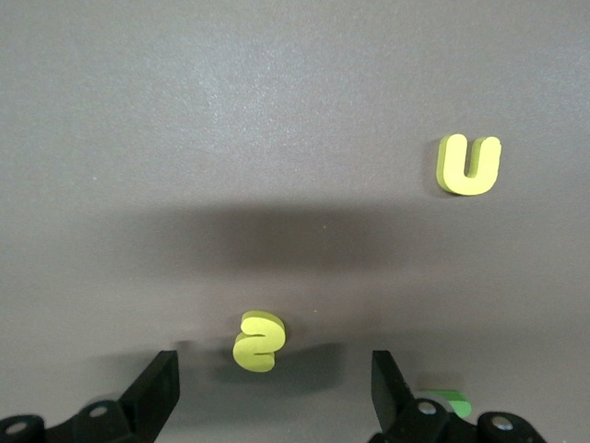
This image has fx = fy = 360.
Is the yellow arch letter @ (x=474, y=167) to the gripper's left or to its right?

right

